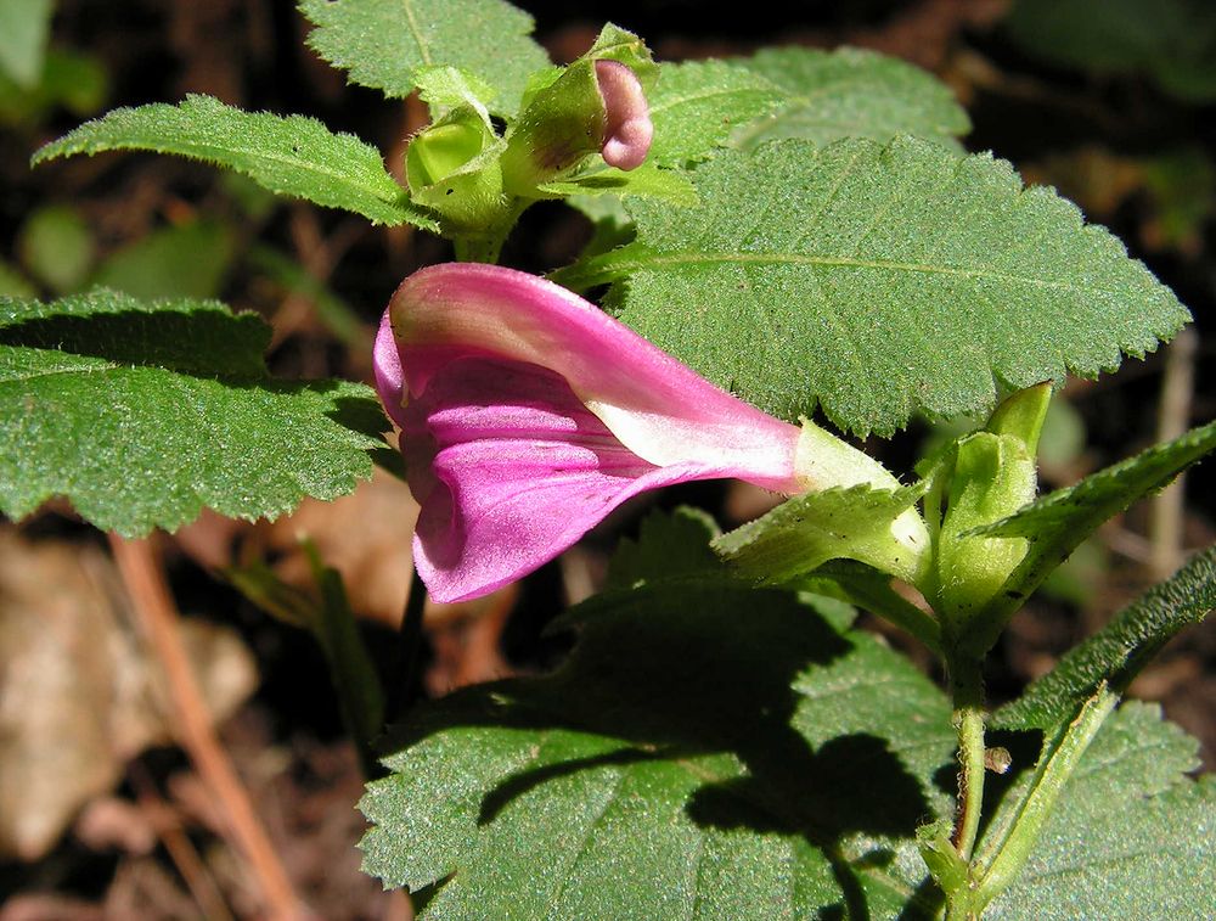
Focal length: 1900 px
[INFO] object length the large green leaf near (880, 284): 2.9 cm
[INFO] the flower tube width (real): 1.2 cm
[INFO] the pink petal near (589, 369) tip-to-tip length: 2.0 cm
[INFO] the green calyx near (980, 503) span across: 0.5 cm
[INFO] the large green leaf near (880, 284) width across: 1.3 cm
